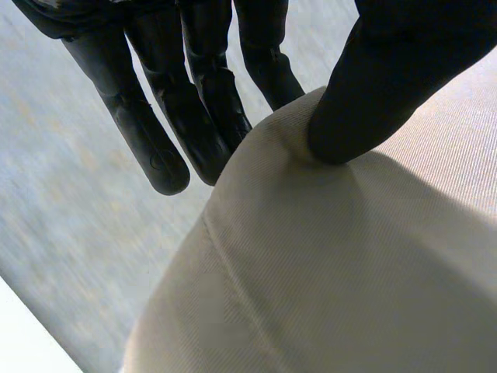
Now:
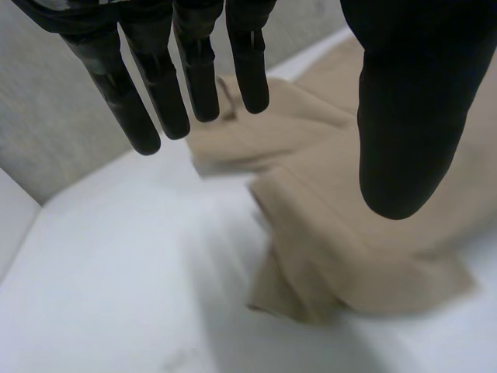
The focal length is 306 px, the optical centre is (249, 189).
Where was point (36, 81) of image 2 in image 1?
[110, 271]
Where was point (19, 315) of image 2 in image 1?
out of view
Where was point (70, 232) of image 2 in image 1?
out of view
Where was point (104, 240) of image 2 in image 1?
out of view
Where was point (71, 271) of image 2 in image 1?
out of view
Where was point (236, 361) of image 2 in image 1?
out of view
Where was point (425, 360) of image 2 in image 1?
out of view
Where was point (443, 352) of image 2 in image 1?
out of view
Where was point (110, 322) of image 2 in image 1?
out of view
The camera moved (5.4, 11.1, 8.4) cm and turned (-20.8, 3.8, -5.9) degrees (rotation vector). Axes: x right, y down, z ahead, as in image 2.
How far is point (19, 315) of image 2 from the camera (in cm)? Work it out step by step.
Same point in image 1: out of view, so can't triangulate
Depth by eye ≈ 39.4 cm
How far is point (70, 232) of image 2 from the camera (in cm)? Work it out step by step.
Same point in image 1: out of view, so can't triangulate
Depth by eye ≈ 50.7 cm
